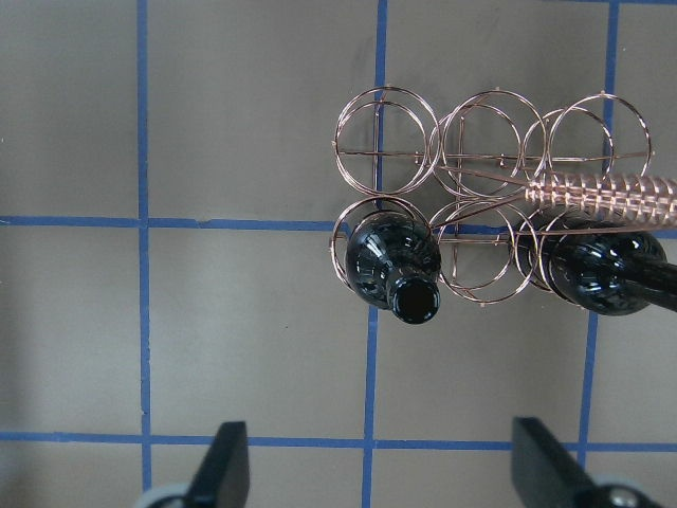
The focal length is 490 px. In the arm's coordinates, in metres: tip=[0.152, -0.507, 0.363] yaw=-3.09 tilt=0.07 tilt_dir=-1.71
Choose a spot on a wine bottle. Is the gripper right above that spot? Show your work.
Wine bottle: pixel (394, 256)
Spot straight below the gripper: (348, 293)
Gap right in the picture ≈ 0.026 m
Gap up in the picture ≈ 0.048 m
Picture right, in the arm's axes = (cos(yaw), sin(yaw)) = (cos(-3.09), sin(-3.09)) = (-0.999, -0.052)
Picture up, in the arm's axes = (-sin(yaw), cos(yaw)) = (0.052, -0.999)
Move = gap right * picture right + gap up * picture up = 0.026 * (-0.999, -0.052) + 0.048 * (0.052, -0.999) = (-0.023, -0.049) m
Goal = tip + move = (0.152, -0.507) + (-0.023, -0.049) = (0.129, -0.556) m
Distance to move = sqrt((-0.023)^2 + (-0.049)^2) = 0.054 m
Lined up (within 0.02 m)? 0.054 >= 0.02, so no
